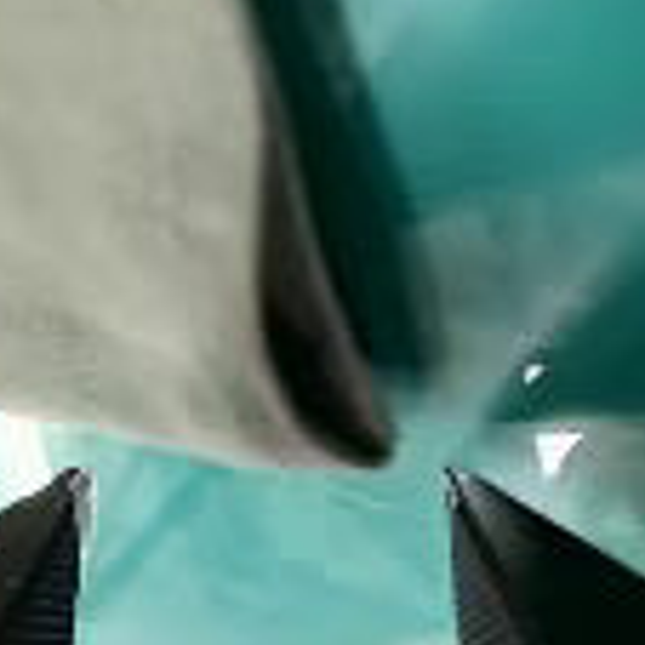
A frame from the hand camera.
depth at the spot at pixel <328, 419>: 20 cm
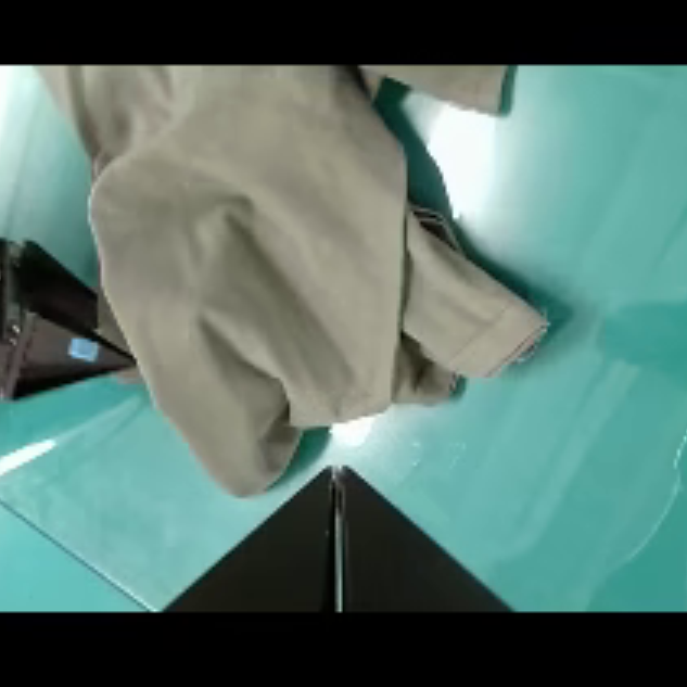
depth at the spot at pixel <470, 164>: 42 cm
